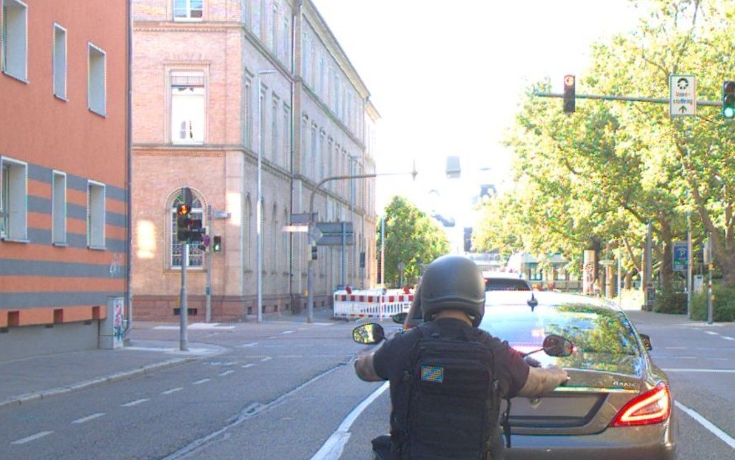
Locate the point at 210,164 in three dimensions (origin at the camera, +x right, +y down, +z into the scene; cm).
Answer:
(-554, -222, 4917)

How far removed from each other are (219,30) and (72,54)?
21.6 m

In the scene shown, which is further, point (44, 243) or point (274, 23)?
point (274, 23)

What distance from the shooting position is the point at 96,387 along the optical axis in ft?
69.0

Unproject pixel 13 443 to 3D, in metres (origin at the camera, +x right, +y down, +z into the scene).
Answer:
(-3.47, 2.01, 13.71)

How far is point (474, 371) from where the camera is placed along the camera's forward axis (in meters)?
4.83

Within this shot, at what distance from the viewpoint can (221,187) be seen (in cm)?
4914

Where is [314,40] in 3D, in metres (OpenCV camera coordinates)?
(-2.50, -8.82, 66.87)

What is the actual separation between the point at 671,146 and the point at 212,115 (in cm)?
1841

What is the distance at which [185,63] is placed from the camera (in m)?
49.3

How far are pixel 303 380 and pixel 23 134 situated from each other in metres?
7.18

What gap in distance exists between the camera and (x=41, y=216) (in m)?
26.0

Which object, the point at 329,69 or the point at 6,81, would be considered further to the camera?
the point at 329,69

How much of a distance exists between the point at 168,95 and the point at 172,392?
101ft

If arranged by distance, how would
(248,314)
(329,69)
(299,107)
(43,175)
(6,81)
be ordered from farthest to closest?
1. (329,69)
2. (299,107)
3. (248,314)
4. (43,175)
5. (6,81)

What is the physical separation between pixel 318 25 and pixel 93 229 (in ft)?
122

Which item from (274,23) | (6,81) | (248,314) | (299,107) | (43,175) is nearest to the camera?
(6,81)

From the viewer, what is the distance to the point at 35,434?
1429 cm

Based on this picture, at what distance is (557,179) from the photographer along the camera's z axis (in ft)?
252

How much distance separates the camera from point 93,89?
30391 mm

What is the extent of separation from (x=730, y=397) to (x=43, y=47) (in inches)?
581

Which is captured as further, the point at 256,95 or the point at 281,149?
the point at 281,149

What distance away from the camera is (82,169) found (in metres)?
28.5
